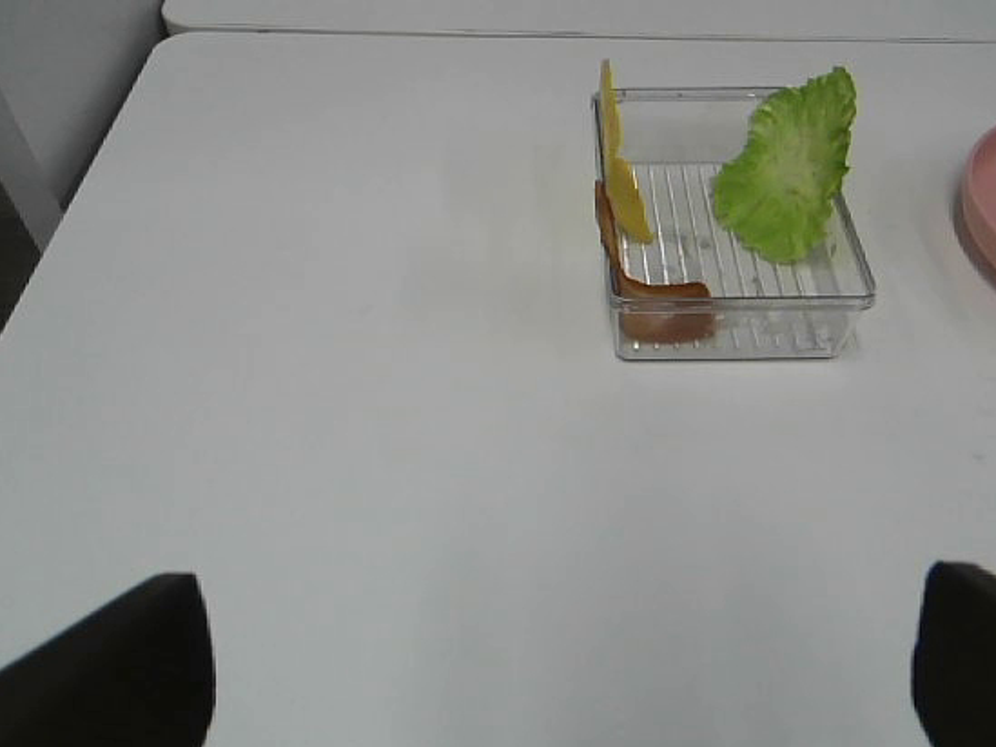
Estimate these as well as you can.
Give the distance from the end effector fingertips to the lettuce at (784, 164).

It's 442 mm.

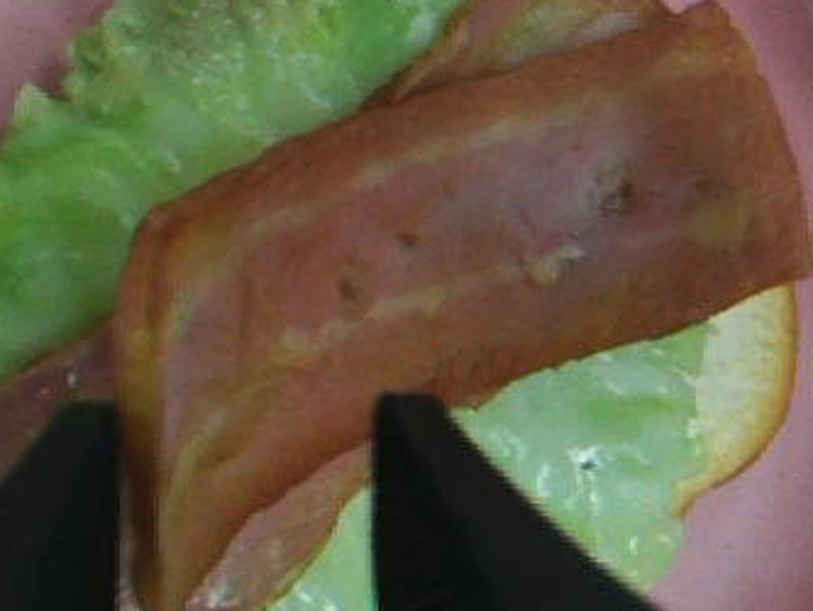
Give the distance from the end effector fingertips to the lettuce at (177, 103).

It's 63 mm.

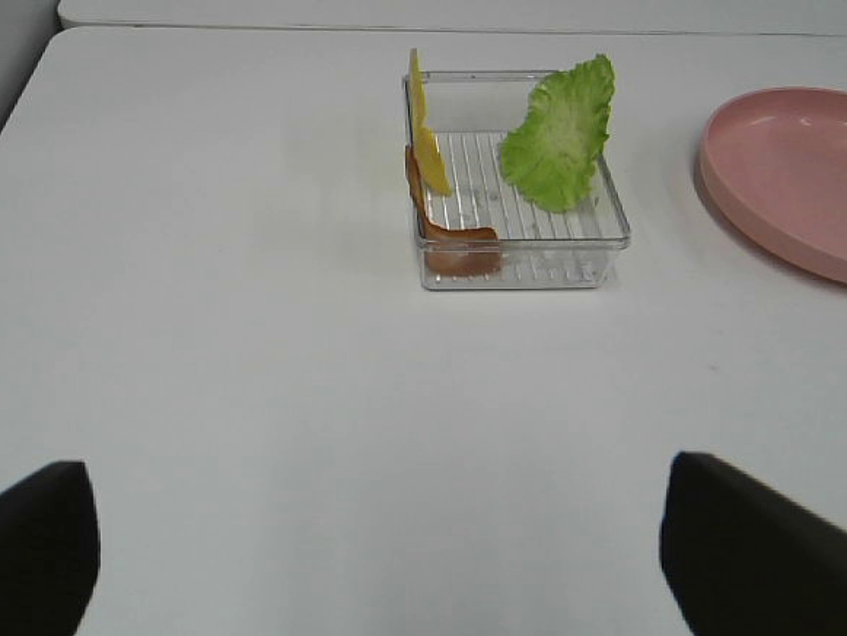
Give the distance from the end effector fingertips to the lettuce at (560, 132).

It's 441 mm.

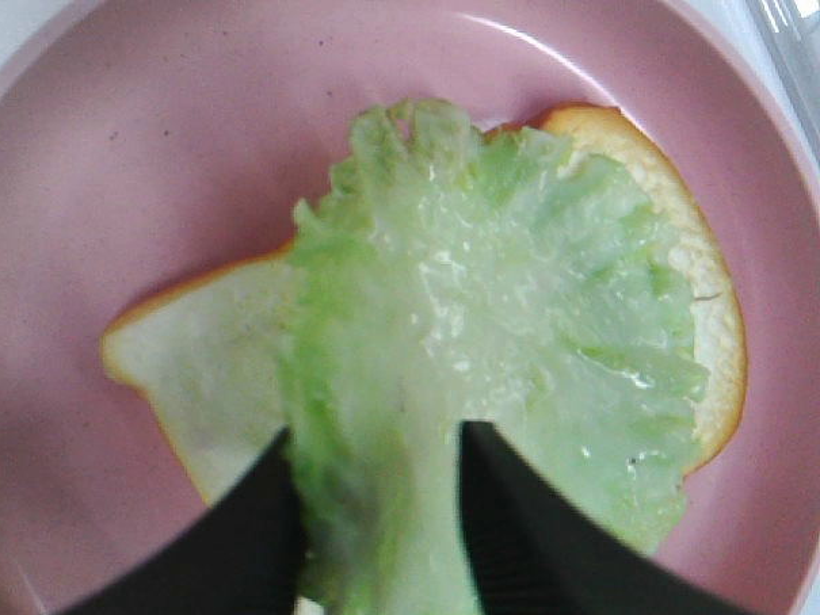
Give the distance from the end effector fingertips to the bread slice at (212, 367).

It's 39 mm.

